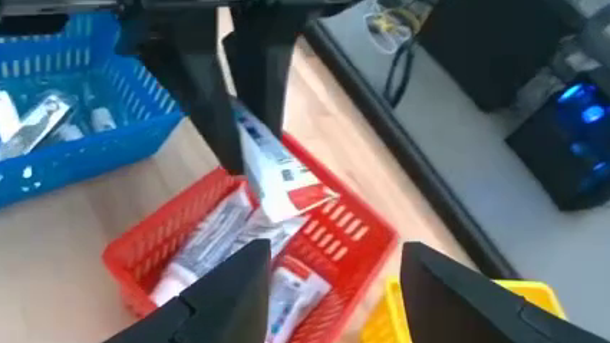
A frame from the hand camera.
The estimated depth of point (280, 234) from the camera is 31 cm.
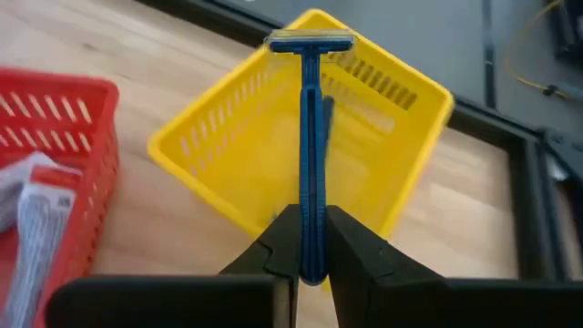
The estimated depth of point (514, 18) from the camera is 213 cm.
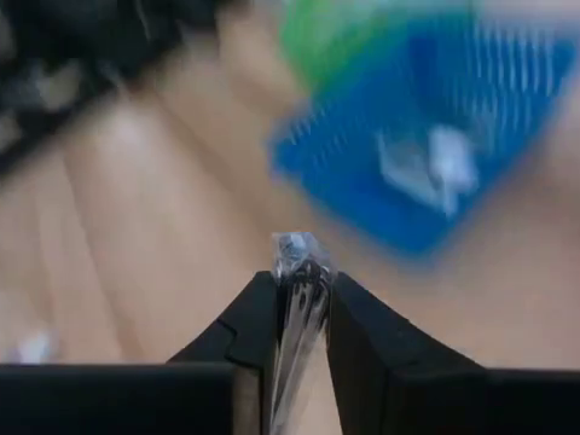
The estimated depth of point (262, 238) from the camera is 27 cm.
